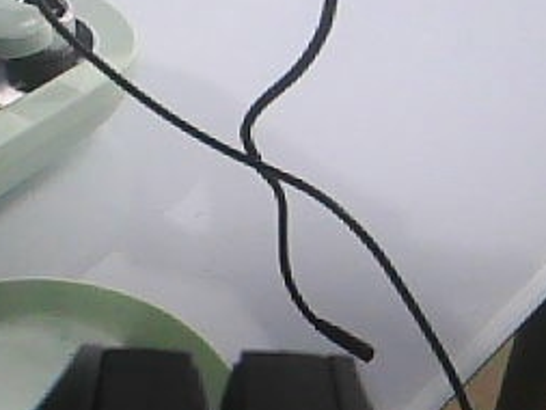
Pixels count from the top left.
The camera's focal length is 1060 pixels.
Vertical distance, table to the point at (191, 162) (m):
0.000
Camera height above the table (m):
0.372
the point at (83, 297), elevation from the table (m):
0.019
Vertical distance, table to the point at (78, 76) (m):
0.060
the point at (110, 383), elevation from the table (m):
0.285
